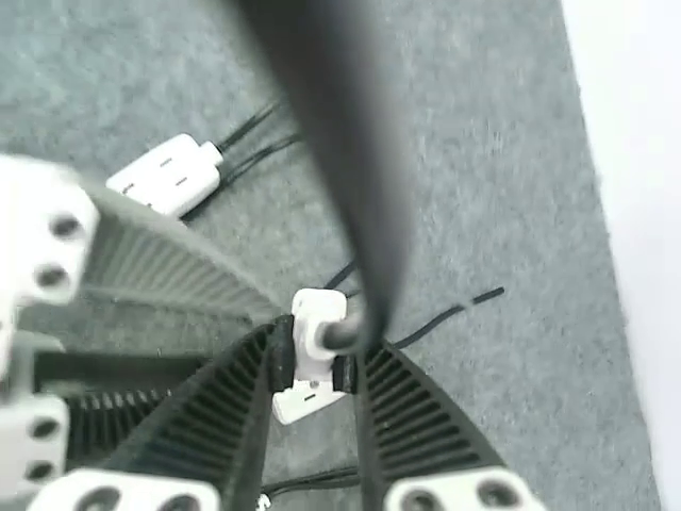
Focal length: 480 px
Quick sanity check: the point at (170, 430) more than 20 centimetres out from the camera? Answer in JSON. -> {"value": false}
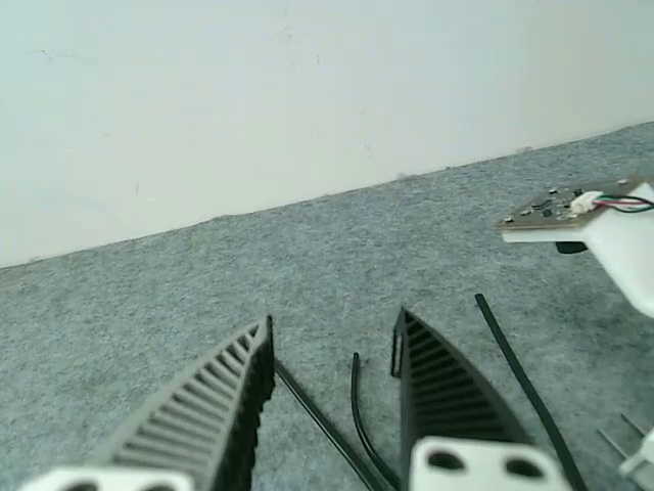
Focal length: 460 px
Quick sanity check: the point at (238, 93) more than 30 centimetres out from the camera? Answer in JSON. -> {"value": true}
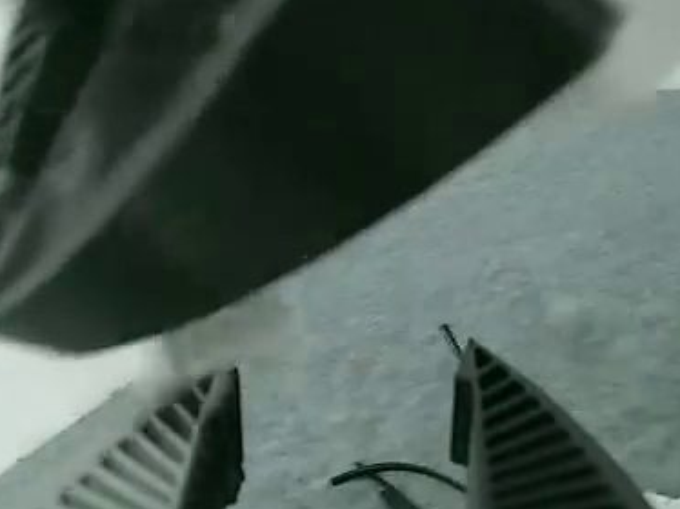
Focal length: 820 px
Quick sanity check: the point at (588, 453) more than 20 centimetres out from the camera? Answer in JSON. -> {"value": false}
